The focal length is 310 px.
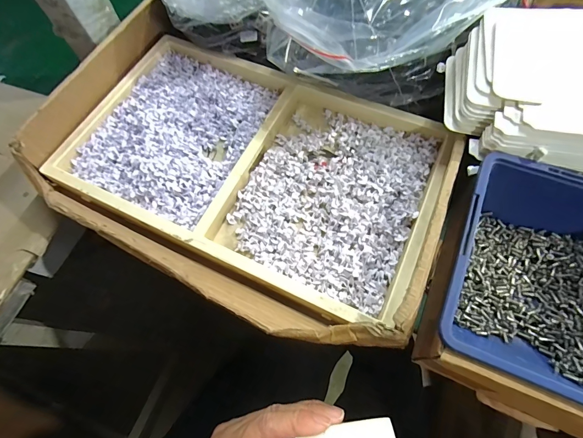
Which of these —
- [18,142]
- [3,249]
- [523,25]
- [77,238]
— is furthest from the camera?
[77,238]

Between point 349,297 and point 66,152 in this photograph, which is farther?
point 66,152

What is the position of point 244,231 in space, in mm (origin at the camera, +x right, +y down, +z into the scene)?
(-40, 11, 265)

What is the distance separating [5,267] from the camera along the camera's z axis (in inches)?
10.91

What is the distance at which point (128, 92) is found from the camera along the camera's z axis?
12.50 inches

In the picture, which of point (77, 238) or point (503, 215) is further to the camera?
point (77, 238)

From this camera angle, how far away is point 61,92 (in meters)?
0.272

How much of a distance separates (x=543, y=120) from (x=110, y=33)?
0.369m

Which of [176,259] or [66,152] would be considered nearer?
[176,259]

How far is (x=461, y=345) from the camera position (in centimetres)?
18.2

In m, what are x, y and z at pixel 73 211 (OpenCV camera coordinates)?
(-0.176, -0.006, 0.254)

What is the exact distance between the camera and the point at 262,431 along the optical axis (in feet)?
0.671

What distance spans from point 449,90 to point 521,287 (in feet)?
0.526

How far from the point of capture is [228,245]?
0.867ft

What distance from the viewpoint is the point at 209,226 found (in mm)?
255

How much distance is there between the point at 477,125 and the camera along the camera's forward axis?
23.1 centimetres

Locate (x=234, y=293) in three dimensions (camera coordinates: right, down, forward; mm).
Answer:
(-43, 57, 239)

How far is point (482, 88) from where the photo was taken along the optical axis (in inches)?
8.66

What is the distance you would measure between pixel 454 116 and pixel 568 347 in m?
0.177

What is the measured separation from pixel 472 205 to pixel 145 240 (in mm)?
248

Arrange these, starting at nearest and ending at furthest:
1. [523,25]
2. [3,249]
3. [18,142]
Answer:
[523,25], [18,142], [3,249]

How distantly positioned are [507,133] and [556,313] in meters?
0.134

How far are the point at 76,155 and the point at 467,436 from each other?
0.848 m
